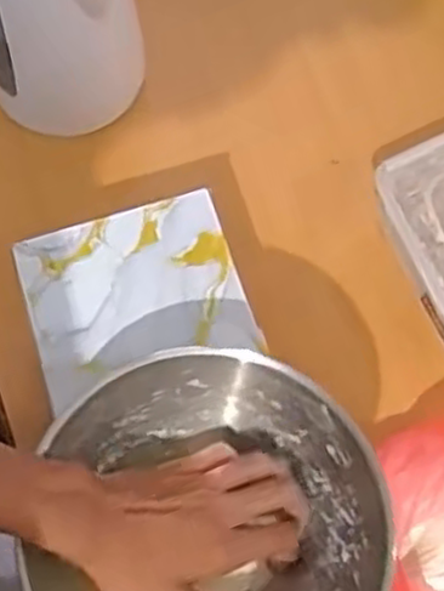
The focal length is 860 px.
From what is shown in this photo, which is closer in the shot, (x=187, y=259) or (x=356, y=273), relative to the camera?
(x=187, y=259)

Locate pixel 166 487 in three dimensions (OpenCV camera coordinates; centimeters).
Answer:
(-3.5, 11.9, 53.4)

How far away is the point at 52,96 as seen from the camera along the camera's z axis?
30.09 inches

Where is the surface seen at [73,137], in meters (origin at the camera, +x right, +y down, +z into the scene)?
(-0.141, -0.149, 0.810)

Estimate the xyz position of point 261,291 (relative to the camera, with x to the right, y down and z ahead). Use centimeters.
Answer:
(3.5, -0.3, 77.7)

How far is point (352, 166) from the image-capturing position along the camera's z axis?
842mm

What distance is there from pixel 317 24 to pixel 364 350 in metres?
0.318

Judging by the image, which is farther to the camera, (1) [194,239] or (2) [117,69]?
(2) [117,69]

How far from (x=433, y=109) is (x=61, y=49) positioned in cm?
36.1

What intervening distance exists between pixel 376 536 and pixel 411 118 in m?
0.454

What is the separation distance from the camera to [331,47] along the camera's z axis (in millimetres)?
835

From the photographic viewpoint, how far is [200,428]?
0.596 m

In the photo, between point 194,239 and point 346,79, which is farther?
point 346,79

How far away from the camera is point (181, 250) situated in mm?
645

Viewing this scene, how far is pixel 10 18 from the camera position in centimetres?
67.5

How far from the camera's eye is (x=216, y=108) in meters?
0.812

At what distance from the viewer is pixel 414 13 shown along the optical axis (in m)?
0.862

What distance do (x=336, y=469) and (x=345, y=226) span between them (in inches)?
13.60

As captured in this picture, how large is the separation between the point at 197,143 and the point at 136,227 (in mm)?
202

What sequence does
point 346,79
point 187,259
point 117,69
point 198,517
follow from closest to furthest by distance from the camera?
point 198,517
point 187,259
point 117,69
point 346,79

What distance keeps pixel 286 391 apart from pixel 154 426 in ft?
0.316

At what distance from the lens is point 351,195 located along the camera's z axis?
0.848m

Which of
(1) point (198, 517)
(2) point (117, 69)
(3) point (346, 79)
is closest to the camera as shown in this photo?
(1) point (198, 517)
